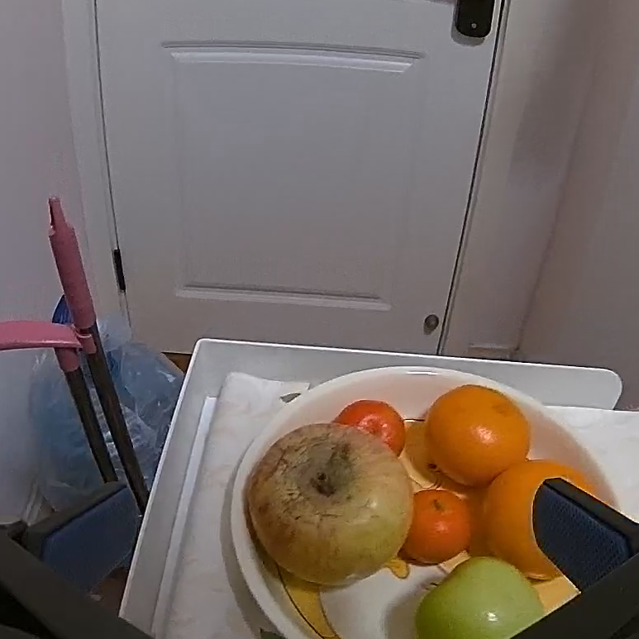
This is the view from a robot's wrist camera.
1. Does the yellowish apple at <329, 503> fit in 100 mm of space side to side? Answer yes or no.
Yes
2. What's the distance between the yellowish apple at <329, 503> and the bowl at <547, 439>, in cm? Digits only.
15.3
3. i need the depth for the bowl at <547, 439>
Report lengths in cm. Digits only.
33.5
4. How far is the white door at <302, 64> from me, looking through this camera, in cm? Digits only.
105.9
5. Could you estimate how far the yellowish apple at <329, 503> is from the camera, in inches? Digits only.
9.6
